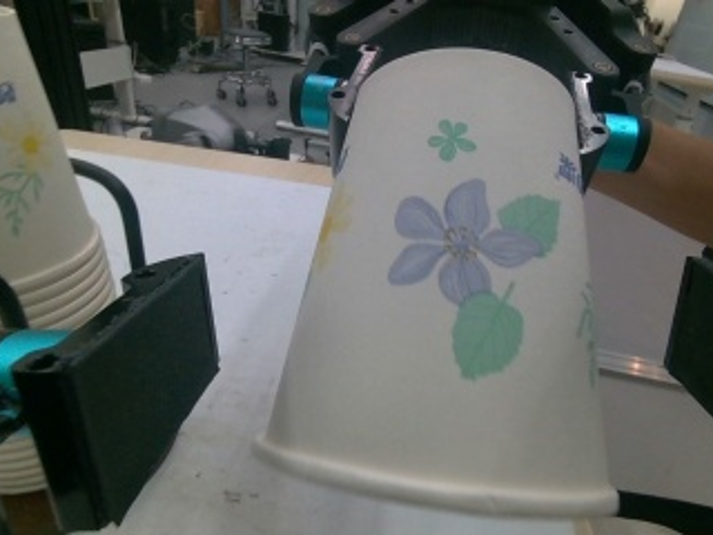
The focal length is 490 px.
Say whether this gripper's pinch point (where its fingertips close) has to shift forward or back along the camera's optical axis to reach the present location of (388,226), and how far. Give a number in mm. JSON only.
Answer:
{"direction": "back", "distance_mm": 24}

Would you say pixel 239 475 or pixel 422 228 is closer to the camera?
pixel 422 228

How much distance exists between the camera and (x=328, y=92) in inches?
5.26

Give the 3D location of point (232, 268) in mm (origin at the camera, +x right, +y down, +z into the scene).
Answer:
(-97, 1, 393)

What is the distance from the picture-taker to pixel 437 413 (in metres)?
0.071

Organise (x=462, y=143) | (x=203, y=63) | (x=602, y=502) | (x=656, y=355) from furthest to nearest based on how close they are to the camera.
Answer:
(x=203, y=63) → (x=656, y=355) → (x=462, y=143) → (x=602, y=502)

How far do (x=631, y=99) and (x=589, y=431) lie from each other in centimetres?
10.5

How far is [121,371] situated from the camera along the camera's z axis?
0.067m

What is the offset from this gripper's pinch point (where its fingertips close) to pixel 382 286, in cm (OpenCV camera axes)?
(-1.5, -0.4, -3.0)

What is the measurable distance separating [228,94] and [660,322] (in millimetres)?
2918

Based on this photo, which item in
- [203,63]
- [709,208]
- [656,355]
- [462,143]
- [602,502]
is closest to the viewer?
[602,502]

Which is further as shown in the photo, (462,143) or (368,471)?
(462,143)

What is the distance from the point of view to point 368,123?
0.105 metres

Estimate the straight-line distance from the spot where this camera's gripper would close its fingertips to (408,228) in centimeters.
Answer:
3.1

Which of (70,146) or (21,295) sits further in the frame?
(70,146)

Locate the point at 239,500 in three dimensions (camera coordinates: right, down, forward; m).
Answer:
(-0.053, 0.107, 0.226)

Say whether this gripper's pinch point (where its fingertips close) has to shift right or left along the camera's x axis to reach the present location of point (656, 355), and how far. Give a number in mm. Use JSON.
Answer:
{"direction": "right", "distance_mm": 765}

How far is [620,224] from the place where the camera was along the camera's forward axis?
76.85 inches

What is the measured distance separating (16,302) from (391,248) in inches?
5.34

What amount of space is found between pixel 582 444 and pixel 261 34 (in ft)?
13.527

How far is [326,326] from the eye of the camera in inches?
3.36

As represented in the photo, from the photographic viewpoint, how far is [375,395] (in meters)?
0.075

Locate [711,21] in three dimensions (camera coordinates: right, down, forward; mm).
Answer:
(3252, -2259, 4131)

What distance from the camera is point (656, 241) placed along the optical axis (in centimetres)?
183.0

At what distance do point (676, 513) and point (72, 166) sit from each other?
54.6 cm

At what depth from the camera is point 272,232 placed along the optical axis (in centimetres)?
45.0
